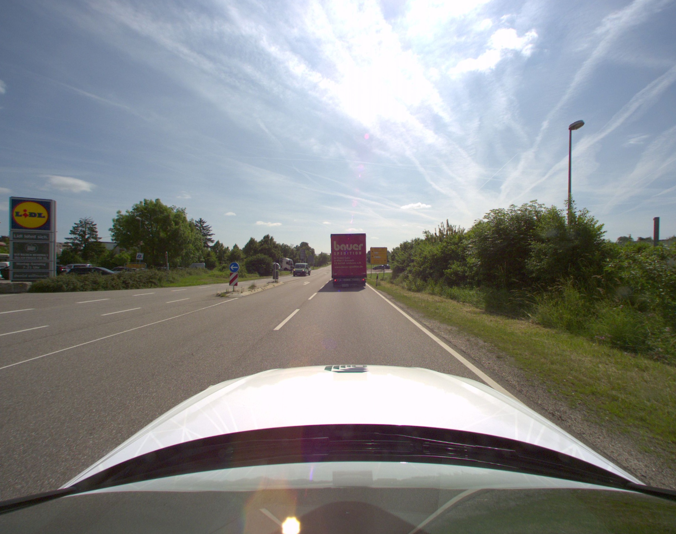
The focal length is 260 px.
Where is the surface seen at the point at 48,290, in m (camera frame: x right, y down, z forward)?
(-17.75, 1.42, 16.33)

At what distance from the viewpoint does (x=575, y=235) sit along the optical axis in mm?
7547

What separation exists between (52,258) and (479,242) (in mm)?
26014

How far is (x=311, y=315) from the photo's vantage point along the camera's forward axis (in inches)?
323

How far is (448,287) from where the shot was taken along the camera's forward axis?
48.3 feet

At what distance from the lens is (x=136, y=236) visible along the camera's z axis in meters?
24.9

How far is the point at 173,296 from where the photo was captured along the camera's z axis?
14.4 metres

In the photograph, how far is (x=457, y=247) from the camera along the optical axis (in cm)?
1518

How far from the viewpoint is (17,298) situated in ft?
45.1

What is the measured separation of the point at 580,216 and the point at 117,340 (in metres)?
12.5

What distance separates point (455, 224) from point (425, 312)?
23.3m

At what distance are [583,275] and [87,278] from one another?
26339mm

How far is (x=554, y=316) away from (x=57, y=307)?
1732 cm

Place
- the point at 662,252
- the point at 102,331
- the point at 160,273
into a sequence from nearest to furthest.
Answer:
the point at 662,252, the point at 102,331, the point at 160,273

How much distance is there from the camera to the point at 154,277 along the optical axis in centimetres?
2175

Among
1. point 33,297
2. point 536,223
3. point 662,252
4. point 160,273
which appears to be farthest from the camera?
point 160,273

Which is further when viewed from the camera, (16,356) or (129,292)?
(129,292)

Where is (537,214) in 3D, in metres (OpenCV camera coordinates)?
(7.42, -1.93, 9.51)

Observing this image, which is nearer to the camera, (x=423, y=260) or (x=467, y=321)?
(x=467, y=321)

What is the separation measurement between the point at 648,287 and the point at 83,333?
12377 millimetres

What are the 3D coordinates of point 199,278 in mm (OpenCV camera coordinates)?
(-15534, 1251, 29574)

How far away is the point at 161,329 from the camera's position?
6.52m

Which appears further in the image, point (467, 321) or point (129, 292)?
point (129, 292)
